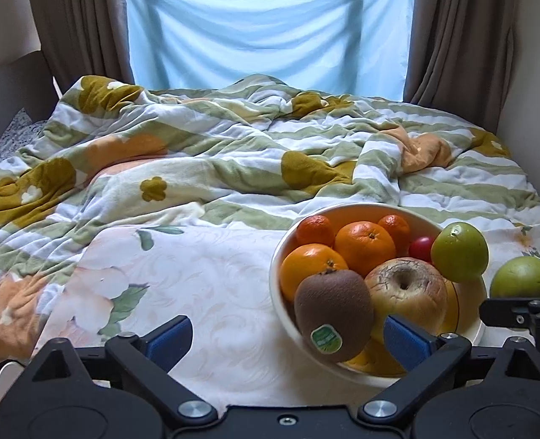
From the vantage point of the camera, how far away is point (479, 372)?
0.248 ft

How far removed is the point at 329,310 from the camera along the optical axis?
18.6 cm

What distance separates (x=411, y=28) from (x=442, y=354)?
1.39 metres

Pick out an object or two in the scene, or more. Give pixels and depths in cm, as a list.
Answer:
- wrinkled apple (407, 294): 19.9 cm
- rumpled striped blanket (245, 163): 71.2 cm
- floral cloth (211, 281): 29.3 cm
- brown kiwi (334, 315): 18.4 cm
- cream bowl (283, 247): 27.5 cm
- green fruit (460, 251): 22.5 cm

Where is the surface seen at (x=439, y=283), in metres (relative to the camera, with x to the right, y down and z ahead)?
(0.122, 0.044, 0.201)

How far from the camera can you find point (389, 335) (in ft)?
0.42

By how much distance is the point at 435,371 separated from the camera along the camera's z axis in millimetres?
69

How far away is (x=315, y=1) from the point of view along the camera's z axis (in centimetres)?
110.6

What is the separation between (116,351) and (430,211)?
697 mm

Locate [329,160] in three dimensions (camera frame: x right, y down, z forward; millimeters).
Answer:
(151, -155, 794)

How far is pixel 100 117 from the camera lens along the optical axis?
0.86 metres

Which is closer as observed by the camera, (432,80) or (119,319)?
(119,319)

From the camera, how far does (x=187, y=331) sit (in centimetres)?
13.4

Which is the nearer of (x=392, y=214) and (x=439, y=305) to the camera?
(x=439, y=305)

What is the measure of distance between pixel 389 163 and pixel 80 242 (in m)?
0.72

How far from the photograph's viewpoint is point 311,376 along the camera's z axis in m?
0.22

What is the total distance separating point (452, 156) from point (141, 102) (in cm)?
93.2

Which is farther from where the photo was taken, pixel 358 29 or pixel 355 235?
pixel 358 29
